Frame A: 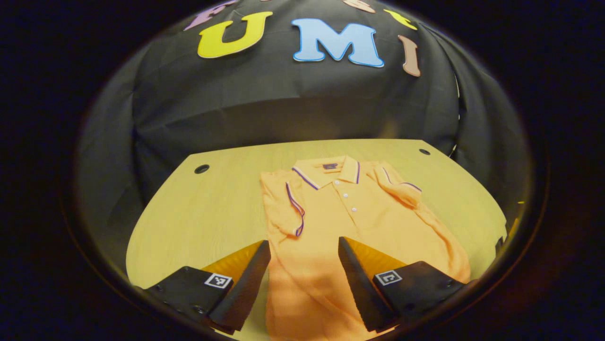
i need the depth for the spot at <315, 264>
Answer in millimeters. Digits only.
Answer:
186
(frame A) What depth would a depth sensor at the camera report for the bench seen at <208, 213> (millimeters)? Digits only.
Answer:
270
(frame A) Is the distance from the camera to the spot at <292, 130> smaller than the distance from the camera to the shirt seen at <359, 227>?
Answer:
No
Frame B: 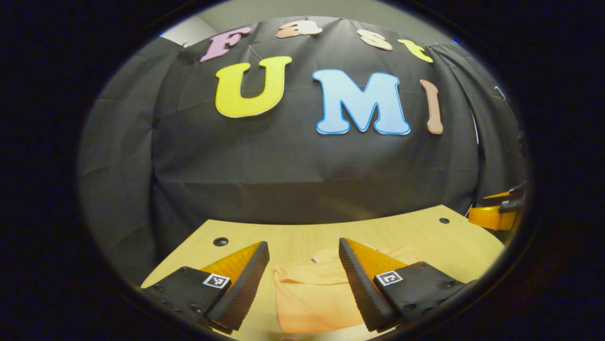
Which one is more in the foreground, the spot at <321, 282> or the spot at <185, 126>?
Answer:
spot at <321, 282>
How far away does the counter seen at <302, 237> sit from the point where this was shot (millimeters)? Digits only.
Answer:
451
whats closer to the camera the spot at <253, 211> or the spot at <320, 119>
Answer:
spot at <320, 119>
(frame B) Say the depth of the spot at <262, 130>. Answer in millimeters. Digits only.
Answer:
480
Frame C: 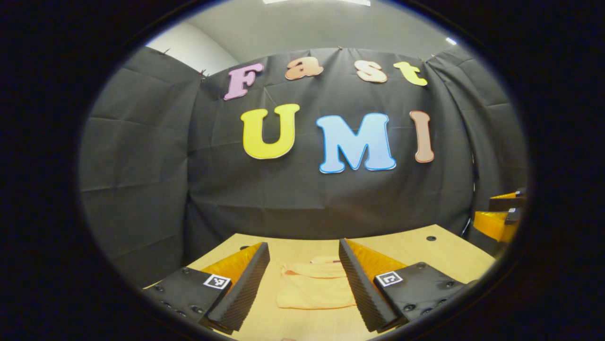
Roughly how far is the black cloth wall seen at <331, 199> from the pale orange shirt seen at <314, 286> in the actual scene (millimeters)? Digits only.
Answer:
435
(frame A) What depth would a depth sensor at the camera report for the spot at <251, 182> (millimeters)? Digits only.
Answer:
361
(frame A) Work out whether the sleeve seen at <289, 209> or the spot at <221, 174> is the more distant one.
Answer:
spot at <221, 174>
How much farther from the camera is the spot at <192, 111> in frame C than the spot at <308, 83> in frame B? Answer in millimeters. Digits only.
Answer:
376
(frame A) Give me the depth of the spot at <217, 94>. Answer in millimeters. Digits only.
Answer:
425
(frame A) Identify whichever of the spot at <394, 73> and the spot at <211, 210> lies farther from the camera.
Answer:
spot at <394, 73>
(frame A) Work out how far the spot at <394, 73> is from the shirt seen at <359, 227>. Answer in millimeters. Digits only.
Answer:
657
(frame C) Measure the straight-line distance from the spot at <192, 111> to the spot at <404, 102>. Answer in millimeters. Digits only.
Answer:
1384
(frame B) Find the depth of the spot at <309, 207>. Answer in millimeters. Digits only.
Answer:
544
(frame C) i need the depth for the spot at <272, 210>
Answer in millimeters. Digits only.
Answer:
724
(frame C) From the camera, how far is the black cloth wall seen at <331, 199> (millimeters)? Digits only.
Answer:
681
